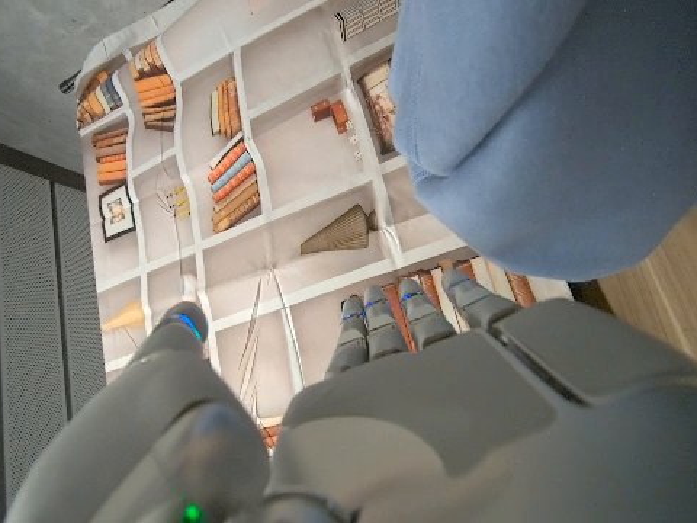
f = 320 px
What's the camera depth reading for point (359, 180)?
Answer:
540 millimeters
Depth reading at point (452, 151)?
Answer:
146 millimeters
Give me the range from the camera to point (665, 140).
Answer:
133 millimeters
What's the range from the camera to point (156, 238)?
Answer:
642 millimeters
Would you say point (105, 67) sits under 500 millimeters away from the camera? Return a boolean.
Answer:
false
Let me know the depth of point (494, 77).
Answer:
105 millimeters
